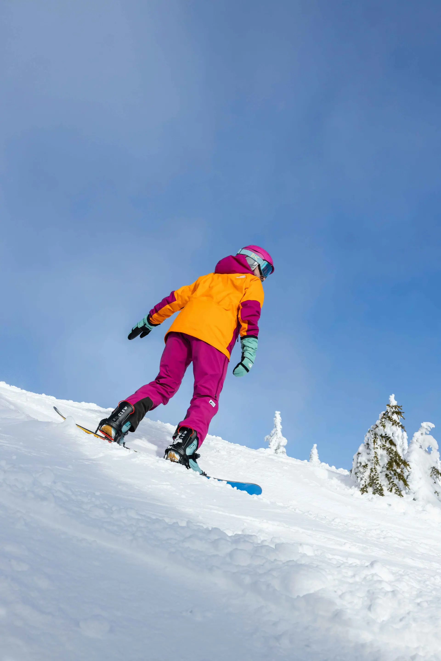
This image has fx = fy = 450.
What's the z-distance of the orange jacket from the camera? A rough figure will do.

3.1 meters.

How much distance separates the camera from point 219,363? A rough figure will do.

3.0 meters.

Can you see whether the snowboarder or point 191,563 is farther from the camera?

The snowboarder.

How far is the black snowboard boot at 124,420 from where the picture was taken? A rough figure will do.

2.7 meters.

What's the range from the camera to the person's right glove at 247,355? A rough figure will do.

3.1 meters.

